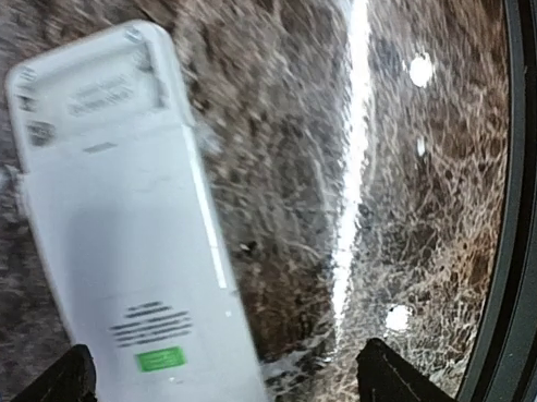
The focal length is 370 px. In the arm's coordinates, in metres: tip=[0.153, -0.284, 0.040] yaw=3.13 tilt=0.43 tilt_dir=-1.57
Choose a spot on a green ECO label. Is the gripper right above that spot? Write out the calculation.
Green ECO label: at (165, 358)
Going straight down, the gripper lands at: (228, 350)
Error right in the image ≈ -0.019 m
Error up in the image ≈ -0.003 m
Image right, in the arm's axes = (cos(yaw), sin(yaw)) = (cos(3.13), sin(3.13)) = (-1.000, 0.012)
Image up, in the arm's axes = (-sin(yaw), cos(yaw)) = (-0.012, -1.000)
Move = error right × image right + error up × image up = -0.019 × (-1.000, 0.012) + (-0.003) × (-0.012, -1.000) = (0.019, 0.003) m
New position = tip + move = (0.153, -0.284) + (0.019, 0.003) = (0.172, -0.281) m
Distance to move = √(0.019² + 0.003²) = 0.019 m
Lined up (within 0.02 m)? 0.019 < 0.02, so yes
